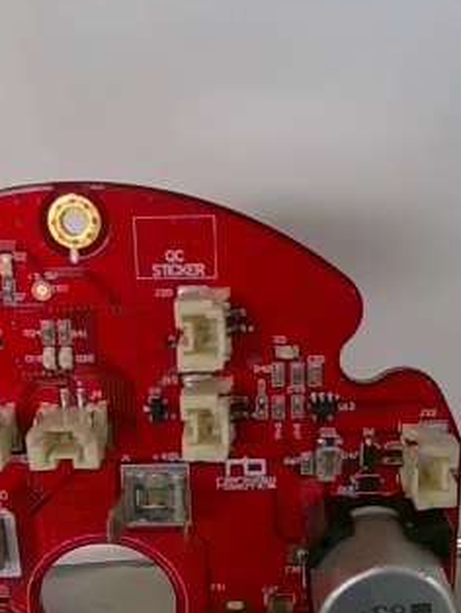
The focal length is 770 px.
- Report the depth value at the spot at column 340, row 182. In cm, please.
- 14.7 cm
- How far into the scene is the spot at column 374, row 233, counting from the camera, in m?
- 0.150 m
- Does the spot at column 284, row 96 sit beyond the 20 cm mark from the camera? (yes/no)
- no
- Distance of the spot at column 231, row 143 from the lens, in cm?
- 14.5 cm
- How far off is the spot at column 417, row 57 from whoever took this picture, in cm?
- 13.9 cm
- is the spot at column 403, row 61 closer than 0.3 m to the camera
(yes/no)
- yes
